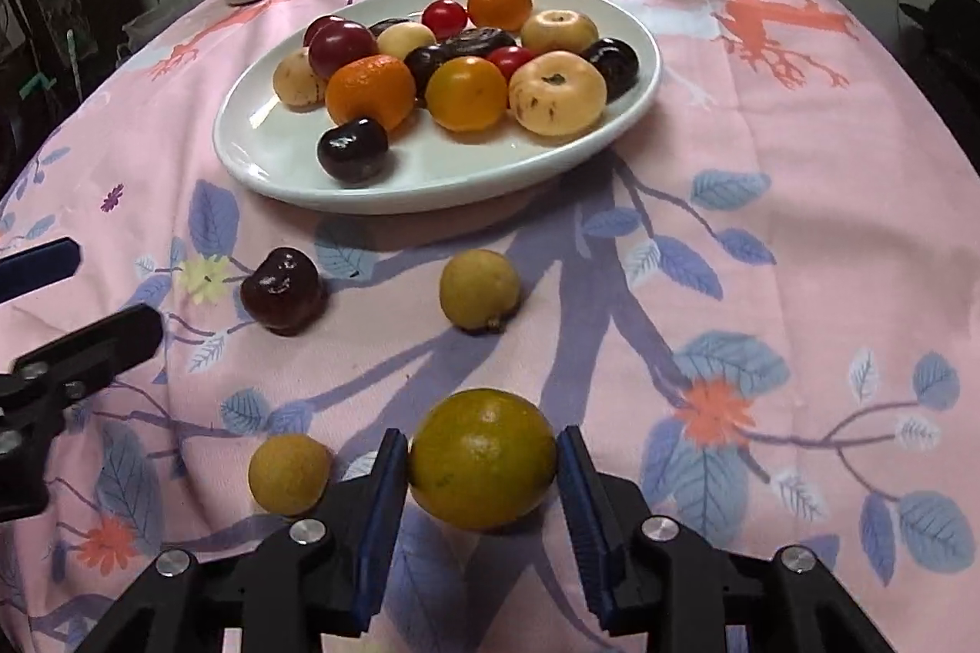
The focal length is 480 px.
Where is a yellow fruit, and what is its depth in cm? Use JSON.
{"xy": [481, 463], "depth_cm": 11.0}
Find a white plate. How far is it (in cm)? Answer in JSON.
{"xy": [262, 143], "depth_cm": 23.8}
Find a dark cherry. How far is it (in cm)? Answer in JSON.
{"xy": [284, 293], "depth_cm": 16.8}
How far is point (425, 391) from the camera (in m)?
0.161
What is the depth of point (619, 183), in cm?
20.3
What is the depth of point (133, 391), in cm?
17.0
